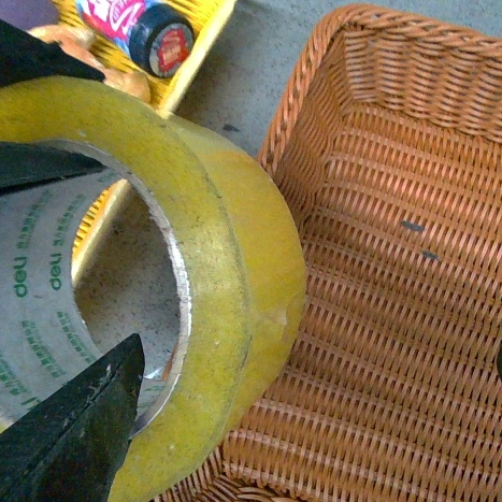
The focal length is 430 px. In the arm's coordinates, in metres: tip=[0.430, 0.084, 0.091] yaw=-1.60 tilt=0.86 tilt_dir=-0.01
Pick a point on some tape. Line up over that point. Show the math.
Tape: at (13, 338)
Where the gripper would land: (293, 377)
Gap right in the picture ≈ -0.095 m
Gap up in the picture ≈ 0.005 m
Picture right, in the arm's axes = (cos(yaw), sin(yaw)) = (cos(-1.60), sin(-1.60)) = (-0.029, -1.000)
Picture up, in the arm's axes = (-sin(yaw), cos(yaw)) = (1.000, -0.029)
Move = gap right × picture right + gap up × picture up = -0.095 × (-0.029, -1.000) + 0.005 × (1.000, -0.029) = (0.008, 0.095) m
Goal = tip + move = (0.430, 0.084) + (0.008, 0.095) = (0.438, 0.179) m
Distance to move = √(0.008² + 0.095²) = 0.095 m
Lined up before moving (within 0.02 m)? 0.095 ≥ 0.02, so no
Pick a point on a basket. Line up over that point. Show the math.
Basket: at (441, 157)
Where the gripper would land: (293, 377)
Gap right in the picture ≈ 0.106 m
Gap up in the picture ≈ 0.155 m
Picture right, in the arm's axes = (cos(yaw), sin(yaw)) = (cos(-1.60), sin(-1.60)) = (-0.029, -1.000)
Picture up, in the arm's axes = (-sin(yaw), cos(yaw)) = (1.000, -0.029)
Move = gap right × picture right + gap up × picture up = 0.106 × (-0.029, -1.000) + 0.155 × (1.000, -0.029) = (0.152, -0.110) m
Goal = tip + move = (0.430, 0.084) + (0.152, -0.110) = (0.582, -0.026) m
Distance to move = √(0.152² + (-0.110)²) = 0.188 m
Lined up before moving (within 0.02 m)? 0.188 ≥ 0.02, so no
